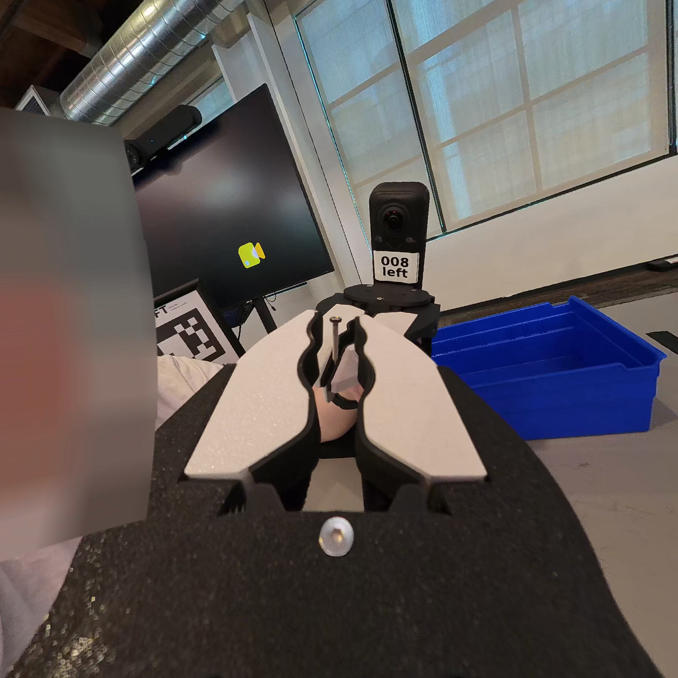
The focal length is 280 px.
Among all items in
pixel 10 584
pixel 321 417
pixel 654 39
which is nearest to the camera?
pixel 10 584

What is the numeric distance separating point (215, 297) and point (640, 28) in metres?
3.294

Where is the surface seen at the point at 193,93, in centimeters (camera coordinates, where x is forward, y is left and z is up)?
(269.0, 137.4, 231.9)

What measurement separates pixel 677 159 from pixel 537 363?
2.785 m

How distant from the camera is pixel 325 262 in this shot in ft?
5.528

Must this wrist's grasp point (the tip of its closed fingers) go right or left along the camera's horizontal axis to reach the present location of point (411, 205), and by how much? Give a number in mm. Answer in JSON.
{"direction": "right", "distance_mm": 54}

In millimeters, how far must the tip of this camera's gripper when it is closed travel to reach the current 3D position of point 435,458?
89

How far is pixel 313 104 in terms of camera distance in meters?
2.501

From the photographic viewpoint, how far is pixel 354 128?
253.9cm

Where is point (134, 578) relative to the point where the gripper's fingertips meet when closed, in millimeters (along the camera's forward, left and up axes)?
(-99, 31, -47)

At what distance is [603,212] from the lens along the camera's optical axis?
2.189 m

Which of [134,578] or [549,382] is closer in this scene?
[134,578]

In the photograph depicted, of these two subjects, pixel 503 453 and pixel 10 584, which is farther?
pixel 10 584

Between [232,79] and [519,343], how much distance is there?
9.684 feet

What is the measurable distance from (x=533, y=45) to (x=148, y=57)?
9.044ft

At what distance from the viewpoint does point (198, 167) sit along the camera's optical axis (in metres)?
1.633

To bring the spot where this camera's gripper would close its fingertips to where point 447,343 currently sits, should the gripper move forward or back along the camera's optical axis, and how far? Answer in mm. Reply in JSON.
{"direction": "forward", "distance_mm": 408}

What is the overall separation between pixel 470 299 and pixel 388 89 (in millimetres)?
1927

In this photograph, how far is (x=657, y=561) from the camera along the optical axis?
226mm

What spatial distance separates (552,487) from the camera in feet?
0.199

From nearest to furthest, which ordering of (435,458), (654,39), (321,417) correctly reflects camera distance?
(435,458)
(321,417)
(654,39)

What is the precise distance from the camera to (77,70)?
2.655 metres

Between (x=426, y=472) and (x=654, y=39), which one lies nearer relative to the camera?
(x=426, y=472)

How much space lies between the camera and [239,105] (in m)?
1.461

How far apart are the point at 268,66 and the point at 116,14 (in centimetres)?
144.5

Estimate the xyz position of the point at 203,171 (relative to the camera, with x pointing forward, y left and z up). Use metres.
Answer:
(1.634, 0.776, 0.960)

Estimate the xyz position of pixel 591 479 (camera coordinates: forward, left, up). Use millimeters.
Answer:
(299, -265, -147)
